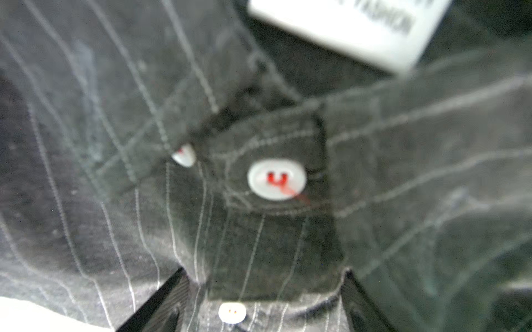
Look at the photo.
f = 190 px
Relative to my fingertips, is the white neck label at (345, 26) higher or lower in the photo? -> Higher.
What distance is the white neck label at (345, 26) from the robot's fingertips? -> 4 in.
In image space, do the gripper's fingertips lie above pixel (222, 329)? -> Yes.
